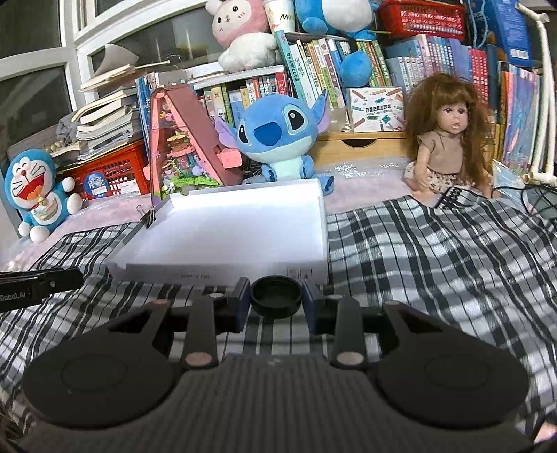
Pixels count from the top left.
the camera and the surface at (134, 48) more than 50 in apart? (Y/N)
N.

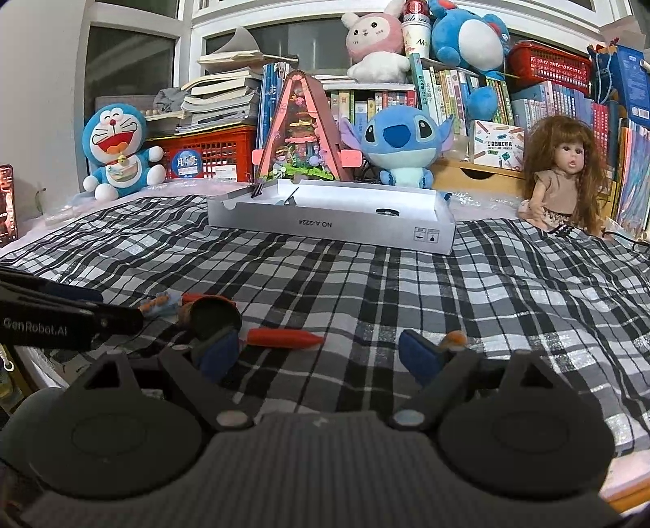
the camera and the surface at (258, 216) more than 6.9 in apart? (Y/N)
Y.

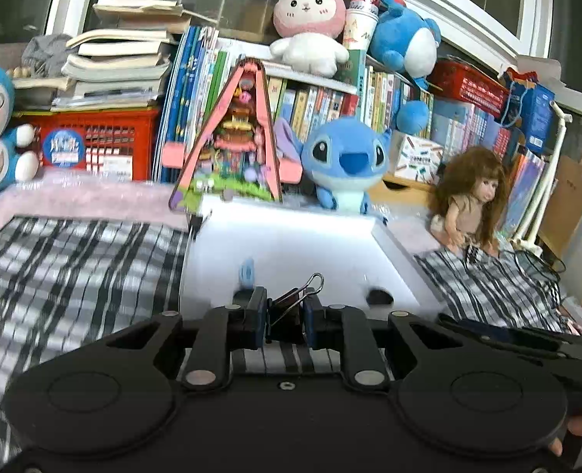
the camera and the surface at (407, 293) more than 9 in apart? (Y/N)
Y.

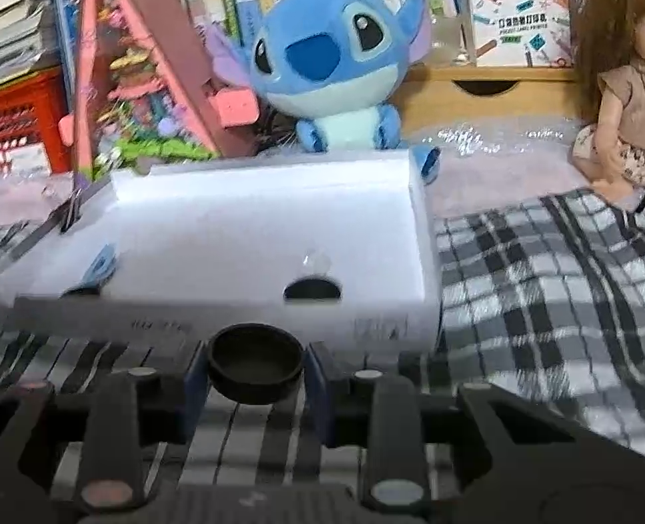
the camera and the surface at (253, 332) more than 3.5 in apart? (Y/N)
Y.

